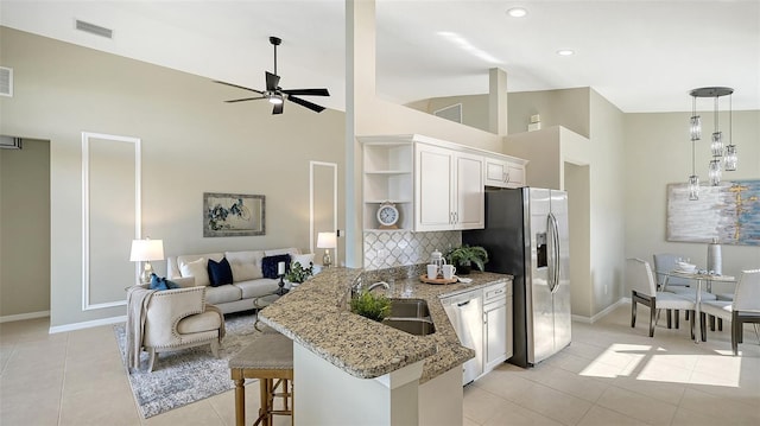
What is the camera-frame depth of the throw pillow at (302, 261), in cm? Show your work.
Edges: (291, 261), (313, 260)
True size across the view ~ 34.7 cm
Apparent size = sqrt((313 - 291)**2 + (261 - 260)**2) = 22 px
Focal length ~ 360 px
Distance = focal length * true size / apparent size = 360 * 34.7 / 22 = 567.8 cm
